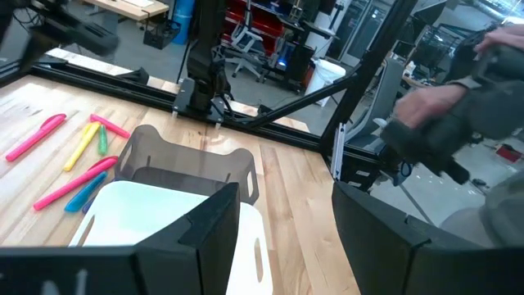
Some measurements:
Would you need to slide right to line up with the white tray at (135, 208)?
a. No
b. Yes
a
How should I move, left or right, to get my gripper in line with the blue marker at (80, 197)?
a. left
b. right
a
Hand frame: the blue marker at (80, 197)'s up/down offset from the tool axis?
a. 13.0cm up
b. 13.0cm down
b
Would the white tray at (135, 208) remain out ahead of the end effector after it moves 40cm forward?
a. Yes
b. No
b
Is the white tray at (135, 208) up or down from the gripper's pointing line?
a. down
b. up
a
